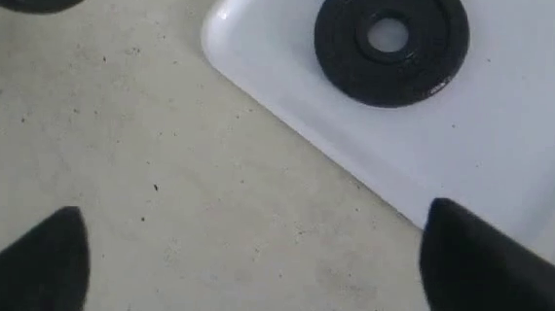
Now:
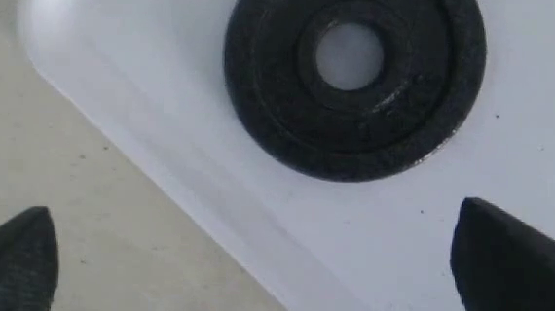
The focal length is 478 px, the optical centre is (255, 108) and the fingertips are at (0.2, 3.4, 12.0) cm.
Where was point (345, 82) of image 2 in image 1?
[387, 48]
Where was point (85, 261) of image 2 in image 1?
[243, 181]
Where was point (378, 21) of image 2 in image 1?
[402, 13]
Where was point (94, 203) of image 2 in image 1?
[246, 144]
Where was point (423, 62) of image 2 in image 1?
[430, 32]
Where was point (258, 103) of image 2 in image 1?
[335, 63]
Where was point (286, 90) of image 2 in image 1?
[351, 55]
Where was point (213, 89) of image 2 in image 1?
[309, 61]
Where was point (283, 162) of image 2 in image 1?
[354, 96]
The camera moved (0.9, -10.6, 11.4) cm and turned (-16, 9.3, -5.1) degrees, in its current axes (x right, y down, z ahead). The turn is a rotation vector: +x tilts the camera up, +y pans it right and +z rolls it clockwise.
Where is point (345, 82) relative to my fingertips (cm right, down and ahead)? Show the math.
In image 1: (387, 48)
Lens distortion: small
Without the rotation = (387, 48) rotated by (16, -9.3, 5.1) degrees = (324, -82)
Disparity in y = -82 - 82 = -164 px
Pixels from centre = -82 - 108 = -190 px
Depth = (focal length * move down - pixels from centre * move ahead) / disparity = (478 * (-10.6) - (-190) * 11.4) / (-164) = (-5066.8 - (-2166)) / (-164) = -2900.8 / (-164) = 17.7 cm
Right of the camera = (x - centre x) * depth / focal length = (345 - 255) * 17.7 / 478 = 3.3 cm
Down from the camera = (y - centre y) * depth / focal length = (82 - 108) * 17.7 / 478 = -1.0 cm
Offset = (right, down, depth) - fingertips = (3.3, -1.0, 17.7) - (0.2, 3.4, 12.0) = (3.1, -4.4, 5.7) cm
Between the fingers? no
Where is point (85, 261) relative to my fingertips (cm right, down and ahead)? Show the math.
In image 1: (243, 181)
Lens distortion: small
Without the rotation = (243, 181) rotated by (16, -9.3, 5.1) degrees = (164, 42)
Disparity in y = 42 - 261 = -219 px
Pixels from centre = 42 - 108 = -66 px
Depth = (focal length * move down - pixels from centre * move ahead) / disparity = (478 * (-10.6) - (-66) * 11.4) / (-219) = (-5066.8 - (-752.4)) / (-219) = -4314.4 / (-219) = 19.7 cm
Right of the camera = (x - centre x) * depth / focal length = (85 - 255) * 19.7 / 478 = -7.0 cm
Down from the camera = (y - centre y) * depth / focal length = (261 - 108) * 19.7 / 478 = 6.3 cm
Offset = (right, down, depth) - fingertips = (-7.0, 6.3, 19.7) - (0.2, 3.4, 12.0) = (-7.2, 2.9, 7.7) cm
Between the fingers? no
